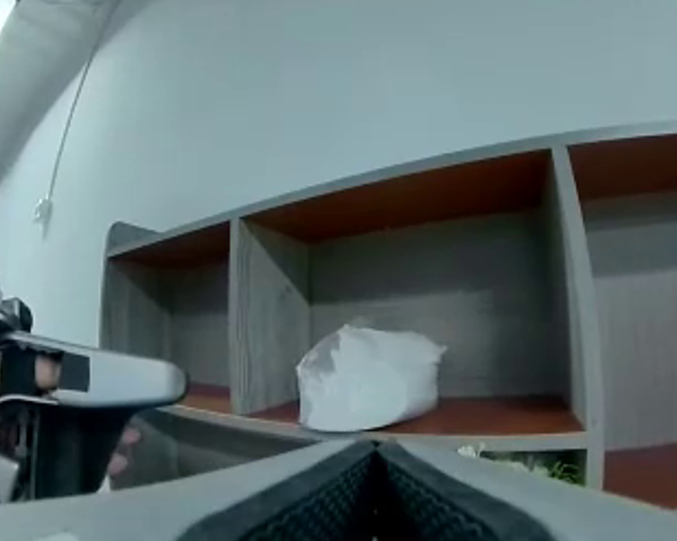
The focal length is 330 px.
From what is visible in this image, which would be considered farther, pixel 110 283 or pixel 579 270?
pixel 110 283

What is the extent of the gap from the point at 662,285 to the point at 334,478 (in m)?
0.373

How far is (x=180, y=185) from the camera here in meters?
0.631

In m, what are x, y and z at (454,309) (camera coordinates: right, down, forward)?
(0.129, 0.044, 0.351)

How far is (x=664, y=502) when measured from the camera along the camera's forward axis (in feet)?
0.436

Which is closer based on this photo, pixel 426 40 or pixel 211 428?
pixel 426 40

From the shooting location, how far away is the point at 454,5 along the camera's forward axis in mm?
405

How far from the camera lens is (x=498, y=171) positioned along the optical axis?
0.815 feet

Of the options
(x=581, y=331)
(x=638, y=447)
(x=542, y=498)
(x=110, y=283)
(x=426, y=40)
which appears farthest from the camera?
(x=110, y=283)

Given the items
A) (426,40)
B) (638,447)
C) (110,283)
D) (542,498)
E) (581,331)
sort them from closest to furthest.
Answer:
(542,498), (581,331), (638,447), (426,40), (110,283)

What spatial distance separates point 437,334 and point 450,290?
52mm

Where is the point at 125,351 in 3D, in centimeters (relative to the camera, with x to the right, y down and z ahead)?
(-34.6, 12.6, 49.3)

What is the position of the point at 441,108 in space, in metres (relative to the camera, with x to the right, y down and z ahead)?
(0.128, -0.212, 0.392)

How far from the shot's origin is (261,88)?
56.4 centimetres

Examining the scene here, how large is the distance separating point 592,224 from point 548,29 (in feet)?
0.924

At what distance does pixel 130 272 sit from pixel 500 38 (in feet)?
2.171

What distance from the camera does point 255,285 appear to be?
35.2cm

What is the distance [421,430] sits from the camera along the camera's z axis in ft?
0.754

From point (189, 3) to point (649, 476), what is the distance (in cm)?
138.1

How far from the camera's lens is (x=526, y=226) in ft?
1.063

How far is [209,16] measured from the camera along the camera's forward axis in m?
0.740

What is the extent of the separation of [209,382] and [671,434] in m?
0.626

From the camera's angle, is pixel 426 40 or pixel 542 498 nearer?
pixel 542 498
